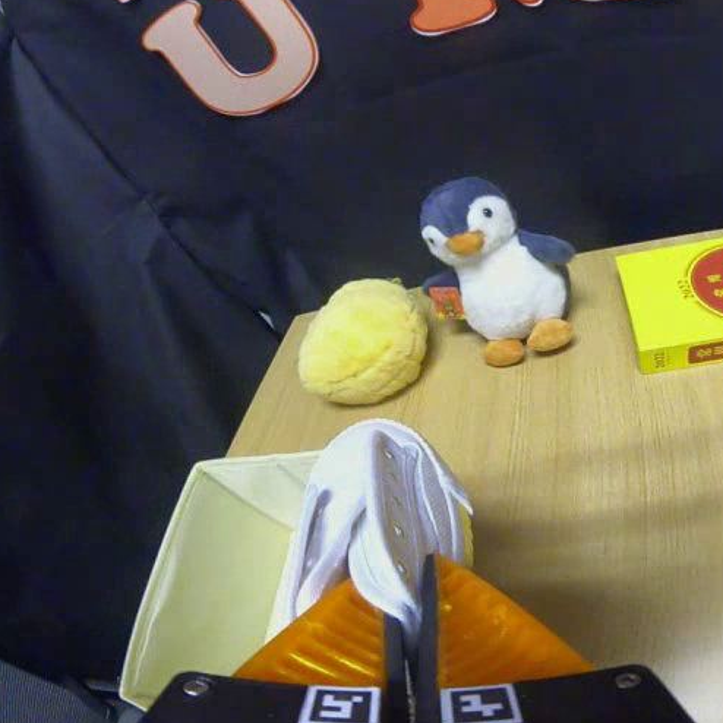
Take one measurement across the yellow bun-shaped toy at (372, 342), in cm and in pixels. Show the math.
Physical size ≈ 14.0 cm
Edges: (303, 342), (426, 342)
Size in pixels = 426 - 303 = 123 px
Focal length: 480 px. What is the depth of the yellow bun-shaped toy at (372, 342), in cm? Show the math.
Depth = focal length × physical size / size in pixels = 480 × 14.0 / 123 = 54.6 cm
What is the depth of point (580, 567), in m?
0.335
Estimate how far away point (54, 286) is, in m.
0.778
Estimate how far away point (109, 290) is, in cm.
86.4
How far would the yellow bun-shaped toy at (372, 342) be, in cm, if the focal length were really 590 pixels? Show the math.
Depth = focal length × physical size / size in pixels = 590 × 14.0 / 123 = 67.2 cm
